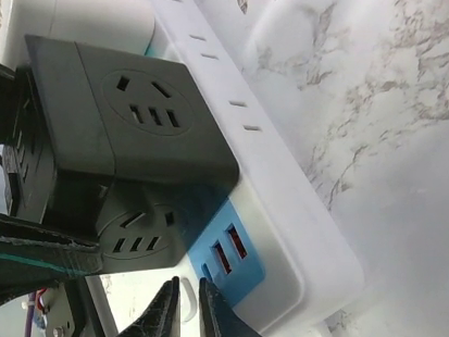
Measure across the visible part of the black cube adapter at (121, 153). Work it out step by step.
True size: about 6.9 cm
Edges: (103, 254), (140, 56)
Size in the image = sqrt((140 - 103)^2 + (254 - 56)^2) = 201 px
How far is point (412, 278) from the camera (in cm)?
12.3
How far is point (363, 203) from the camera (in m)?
0.135
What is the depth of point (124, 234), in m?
0.135
